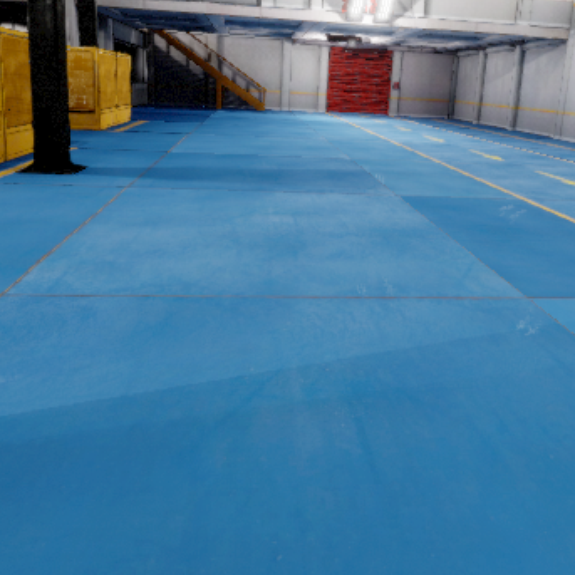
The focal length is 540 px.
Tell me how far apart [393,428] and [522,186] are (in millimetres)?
7876

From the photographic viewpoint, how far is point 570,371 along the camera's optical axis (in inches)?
128

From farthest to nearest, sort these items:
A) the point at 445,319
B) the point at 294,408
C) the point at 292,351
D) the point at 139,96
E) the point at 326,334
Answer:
1. the point at 139,96
2. the point at 445,319
3. the point at 326,334
4. the point at 292,351
5. the point at 294,408

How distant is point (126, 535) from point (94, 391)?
3.23 ft

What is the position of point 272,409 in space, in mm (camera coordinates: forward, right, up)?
(2825, -66, -579)

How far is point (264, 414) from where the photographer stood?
110 inches

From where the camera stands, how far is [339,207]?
7098mm

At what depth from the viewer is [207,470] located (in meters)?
2.42

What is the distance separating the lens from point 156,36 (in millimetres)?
28286

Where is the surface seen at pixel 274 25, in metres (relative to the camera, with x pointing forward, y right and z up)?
(20.94, -0.56, 10.96)

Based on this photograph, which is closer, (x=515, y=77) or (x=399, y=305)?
(x=399, y=305)

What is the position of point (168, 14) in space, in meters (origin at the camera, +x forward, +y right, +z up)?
(19.67, -4.65, 10.69)

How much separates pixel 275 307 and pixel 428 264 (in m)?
1.79

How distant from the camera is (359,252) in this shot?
5275 millimetres

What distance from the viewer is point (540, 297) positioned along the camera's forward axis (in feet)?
14.2

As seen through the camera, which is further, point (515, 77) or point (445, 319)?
point (515, 77)

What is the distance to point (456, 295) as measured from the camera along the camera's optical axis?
4306 millimetres

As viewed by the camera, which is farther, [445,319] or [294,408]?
[445,319]

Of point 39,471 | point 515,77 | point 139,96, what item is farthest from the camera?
point 139,96

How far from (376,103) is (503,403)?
30.1 metres

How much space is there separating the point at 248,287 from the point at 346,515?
2.34 meters

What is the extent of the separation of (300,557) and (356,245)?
3.76 metres

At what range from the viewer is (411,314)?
3.95m
